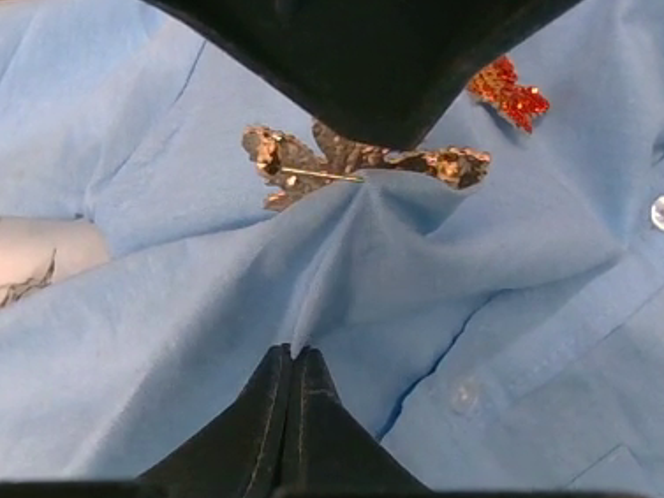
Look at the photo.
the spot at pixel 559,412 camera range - 0.20 meters
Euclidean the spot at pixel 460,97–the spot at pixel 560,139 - 0.04 meters
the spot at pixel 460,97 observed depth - 0.22 meters
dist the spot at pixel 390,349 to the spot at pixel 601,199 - 0.08 meters
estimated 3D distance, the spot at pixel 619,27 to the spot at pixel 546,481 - 0.14 meters
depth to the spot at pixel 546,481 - 0.20 meters
